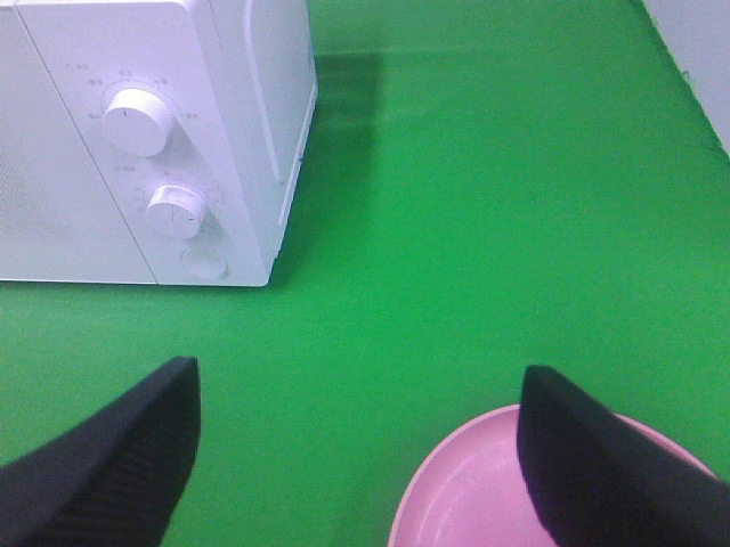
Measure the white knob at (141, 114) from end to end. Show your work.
Actual span ~ 3.9 cm
Opposite edges: (124, 150), (152, 94)
Apparent span = sqrt((152 - 124)**2 + (150 - 94)**2) = 63 px
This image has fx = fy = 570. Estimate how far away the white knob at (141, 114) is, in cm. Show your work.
Depth = focal length * actual span / apparent span = 570 * 3.9 / 63 = 35.3 cm
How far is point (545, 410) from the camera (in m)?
0.109
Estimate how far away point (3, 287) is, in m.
0.493
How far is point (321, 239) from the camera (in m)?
0.510
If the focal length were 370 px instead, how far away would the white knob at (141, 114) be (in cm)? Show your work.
Depth = focal length * actual span / apparent span = 370 * 3.9 / 63 = 22.9 cm
